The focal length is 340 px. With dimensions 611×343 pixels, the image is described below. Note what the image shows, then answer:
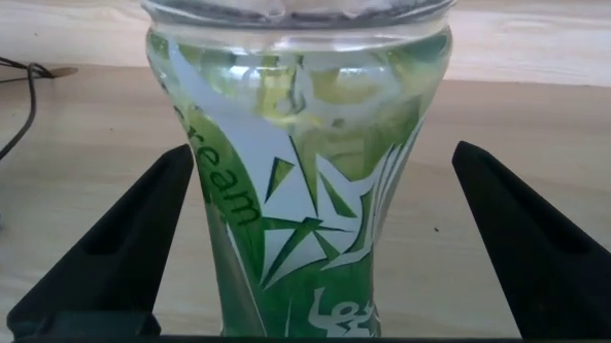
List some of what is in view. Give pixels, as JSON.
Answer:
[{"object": "bottle", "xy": [312, 116]}]

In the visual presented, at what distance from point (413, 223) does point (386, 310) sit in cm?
7.8

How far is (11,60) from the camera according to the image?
0.582 meters

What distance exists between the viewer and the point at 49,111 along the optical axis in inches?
16.37

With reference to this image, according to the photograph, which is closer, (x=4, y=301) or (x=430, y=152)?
(x=4, y=301)

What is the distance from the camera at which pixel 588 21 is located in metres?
0.415

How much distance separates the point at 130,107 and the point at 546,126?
48.2cm

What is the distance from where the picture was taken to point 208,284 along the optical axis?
214 millimetres

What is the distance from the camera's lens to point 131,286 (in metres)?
0.078

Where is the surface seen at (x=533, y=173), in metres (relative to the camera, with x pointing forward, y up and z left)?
(0.305, -0.002, -0.202)

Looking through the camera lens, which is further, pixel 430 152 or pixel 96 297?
pixel 430 152

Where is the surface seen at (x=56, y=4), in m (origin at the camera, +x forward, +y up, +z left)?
(0.518, 0.260, 0.387)

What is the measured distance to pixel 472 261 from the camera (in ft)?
0.753

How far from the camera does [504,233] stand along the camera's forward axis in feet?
0.313

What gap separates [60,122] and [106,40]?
0.211 metres

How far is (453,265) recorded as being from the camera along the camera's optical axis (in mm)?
227

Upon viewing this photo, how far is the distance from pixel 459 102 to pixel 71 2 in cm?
58.1

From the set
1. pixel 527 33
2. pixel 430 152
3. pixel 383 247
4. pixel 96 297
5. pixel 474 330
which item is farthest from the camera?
pixel 527 33
